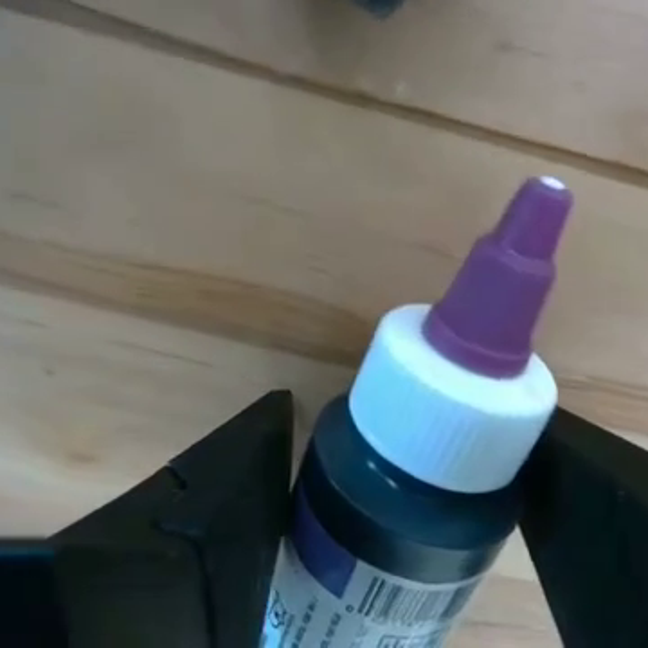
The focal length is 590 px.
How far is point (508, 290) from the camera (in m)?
0.07
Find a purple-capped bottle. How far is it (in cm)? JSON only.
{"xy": [405, 497], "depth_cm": 8.0}
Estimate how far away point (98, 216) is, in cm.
9.0
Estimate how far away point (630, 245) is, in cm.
9.0
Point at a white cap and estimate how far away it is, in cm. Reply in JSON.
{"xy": [450, 422], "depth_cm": 7.5}
